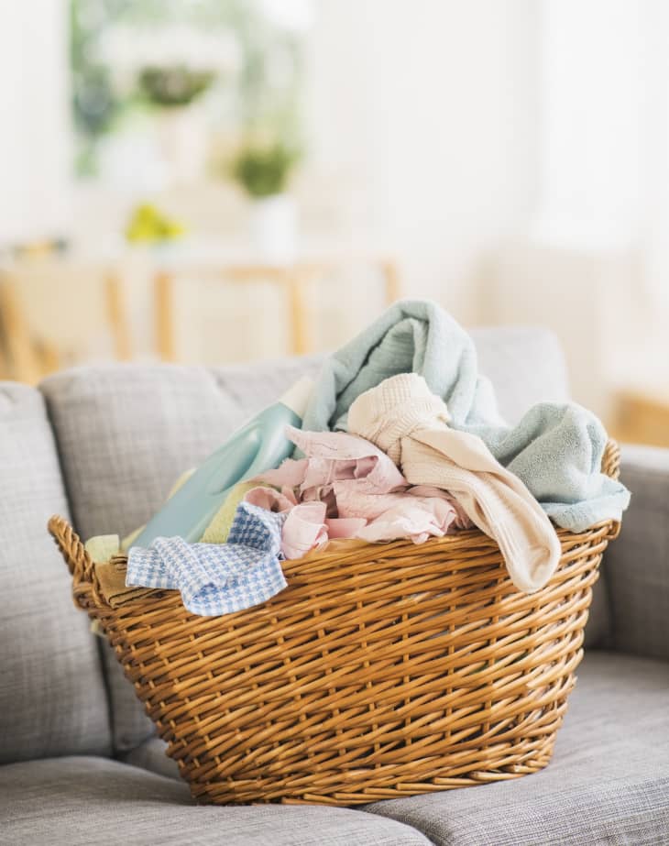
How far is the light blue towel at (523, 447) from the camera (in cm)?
238.9
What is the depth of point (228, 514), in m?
2.352
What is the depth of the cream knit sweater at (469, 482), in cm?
224.9
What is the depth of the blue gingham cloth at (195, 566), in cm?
218.3
